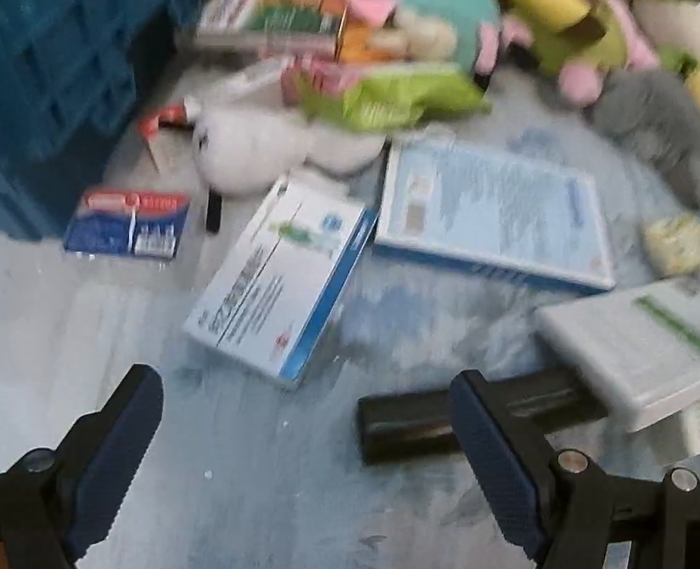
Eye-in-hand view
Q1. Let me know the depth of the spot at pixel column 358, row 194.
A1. 292 millimetres

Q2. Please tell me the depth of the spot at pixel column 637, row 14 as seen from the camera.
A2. 347 millimetres

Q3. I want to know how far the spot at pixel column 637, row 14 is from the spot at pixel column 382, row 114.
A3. 384 millimetres

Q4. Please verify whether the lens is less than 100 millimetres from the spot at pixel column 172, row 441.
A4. No

